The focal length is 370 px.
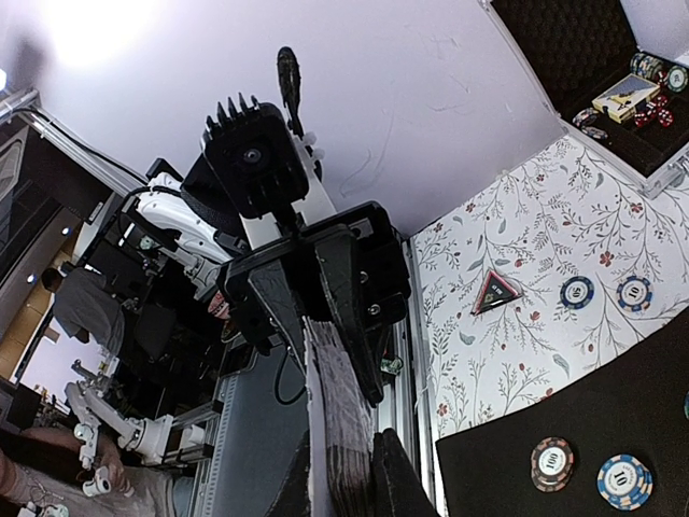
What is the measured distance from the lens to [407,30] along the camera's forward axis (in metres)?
0.449

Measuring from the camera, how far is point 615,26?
1.193 ft

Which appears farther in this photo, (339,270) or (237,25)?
(237,25)

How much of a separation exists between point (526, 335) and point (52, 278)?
11.805 feet

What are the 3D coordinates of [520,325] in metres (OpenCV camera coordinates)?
(0.195, 0.077, 0.375)

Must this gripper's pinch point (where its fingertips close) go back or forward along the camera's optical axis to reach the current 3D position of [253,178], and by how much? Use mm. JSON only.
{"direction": "forward", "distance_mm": 66}

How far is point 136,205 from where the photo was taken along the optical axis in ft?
1.380

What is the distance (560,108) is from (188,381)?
10.455 feet

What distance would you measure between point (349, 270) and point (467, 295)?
1.109 ft

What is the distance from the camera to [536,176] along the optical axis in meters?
0.475

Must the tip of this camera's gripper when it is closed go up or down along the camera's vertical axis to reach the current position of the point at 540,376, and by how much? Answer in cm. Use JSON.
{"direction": "down", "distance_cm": 6.8}

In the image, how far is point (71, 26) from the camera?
1.353ft

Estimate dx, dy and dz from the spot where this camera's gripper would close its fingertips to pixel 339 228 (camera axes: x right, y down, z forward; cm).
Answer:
(-0.5, -6.7, 9.7)

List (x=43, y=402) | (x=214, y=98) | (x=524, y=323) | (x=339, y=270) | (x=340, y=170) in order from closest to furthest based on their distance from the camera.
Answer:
(x=339, y=270)
(x=524, y=323)
(x=214, y=98)
(x=340, y=170)
(x=43, y=402)

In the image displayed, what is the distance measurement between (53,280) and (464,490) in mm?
3544

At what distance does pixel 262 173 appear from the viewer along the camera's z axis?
16.0 centimetres

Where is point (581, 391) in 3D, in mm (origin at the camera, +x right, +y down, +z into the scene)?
(219, 125, 278)

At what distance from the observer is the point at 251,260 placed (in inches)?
7.45

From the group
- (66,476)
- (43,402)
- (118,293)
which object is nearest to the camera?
(66,476)

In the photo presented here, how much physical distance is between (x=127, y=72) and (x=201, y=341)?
292.8 centimetres

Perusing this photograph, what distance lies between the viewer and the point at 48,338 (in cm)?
247.0

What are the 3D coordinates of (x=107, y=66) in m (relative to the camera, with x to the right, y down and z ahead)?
(-0.405, -0.322, 0.471)

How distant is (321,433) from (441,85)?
0.543 metres

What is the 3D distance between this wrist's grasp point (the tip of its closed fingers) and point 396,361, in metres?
0.392

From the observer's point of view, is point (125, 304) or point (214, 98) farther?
point (125, 304)

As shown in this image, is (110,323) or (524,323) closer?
(524,323)

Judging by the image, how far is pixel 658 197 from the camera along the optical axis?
1.008 ft
